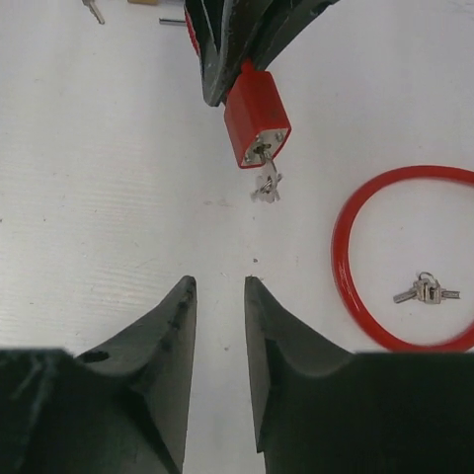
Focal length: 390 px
How far must the jaws travel forward to reach the level of the key at (97, 14), in inches? Use a full sentence.
Only counting the approach direction, the key at (97, 14) is forward of the fingertip plane by 10.7 inches.
How far does the key at (97, 14) sit to either side of the jaws, in inches? Use a full sentence.
The horizontal offset in the image from the tool tip to the key at (97, 14) is 4.2 inches left.
